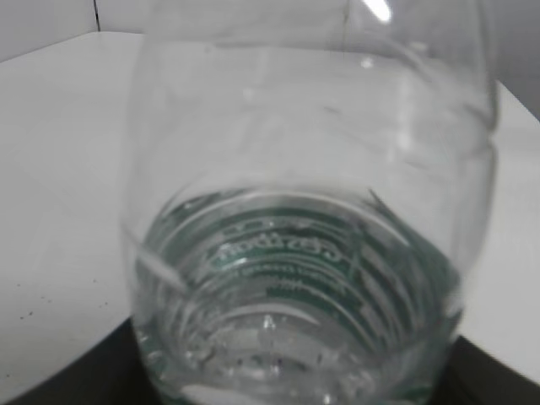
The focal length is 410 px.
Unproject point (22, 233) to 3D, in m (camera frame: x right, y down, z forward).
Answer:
(-0.131, 0.024, 0.221)

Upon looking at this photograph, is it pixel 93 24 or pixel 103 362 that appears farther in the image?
pixel 93 24

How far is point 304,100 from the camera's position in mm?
431

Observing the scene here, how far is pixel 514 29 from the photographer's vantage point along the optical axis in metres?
0.538

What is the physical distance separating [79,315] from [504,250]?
21.3cm

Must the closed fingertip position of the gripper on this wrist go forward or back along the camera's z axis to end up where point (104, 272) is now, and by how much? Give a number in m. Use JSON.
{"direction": "forward", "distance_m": 0.077}

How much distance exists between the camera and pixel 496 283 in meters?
0.202

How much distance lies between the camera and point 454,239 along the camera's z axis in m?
0.250

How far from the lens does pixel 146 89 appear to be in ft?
1.404

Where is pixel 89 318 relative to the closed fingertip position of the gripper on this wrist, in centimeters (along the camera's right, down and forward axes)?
(-7.7, 1.8, 5.4)

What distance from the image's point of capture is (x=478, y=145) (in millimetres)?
367

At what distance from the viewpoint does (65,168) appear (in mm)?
284

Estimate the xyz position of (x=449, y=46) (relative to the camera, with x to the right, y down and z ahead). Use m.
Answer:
(0.256, -0.202, 0.597)

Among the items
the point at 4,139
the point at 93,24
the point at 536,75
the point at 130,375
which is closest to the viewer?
the point at 130,375

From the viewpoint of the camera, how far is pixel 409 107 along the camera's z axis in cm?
43.8

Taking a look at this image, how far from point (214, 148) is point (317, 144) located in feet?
0.287

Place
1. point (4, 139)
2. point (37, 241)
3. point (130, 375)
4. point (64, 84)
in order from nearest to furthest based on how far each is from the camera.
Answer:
point (130, 375)
point (37, 241)
point (4, 139)
point (64, 84)

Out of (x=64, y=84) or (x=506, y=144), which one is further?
(x=64, y=84)

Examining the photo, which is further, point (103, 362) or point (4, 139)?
point (4, 139)

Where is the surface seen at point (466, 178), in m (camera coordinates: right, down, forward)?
(0.149, -0.008, 0.317)

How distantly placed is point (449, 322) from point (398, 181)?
0.146m

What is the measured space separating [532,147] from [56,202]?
358mm

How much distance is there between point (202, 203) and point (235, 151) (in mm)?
84

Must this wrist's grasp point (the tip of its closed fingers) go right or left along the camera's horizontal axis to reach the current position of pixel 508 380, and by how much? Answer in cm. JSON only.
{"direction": "right", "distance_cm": 3.8}

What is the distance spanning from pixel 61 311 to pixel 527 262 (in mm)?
225

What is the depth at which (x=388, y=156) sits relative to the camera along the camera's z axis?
34.0cm

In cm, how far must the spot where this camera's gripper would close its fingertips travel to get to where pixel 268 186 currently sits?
17.0
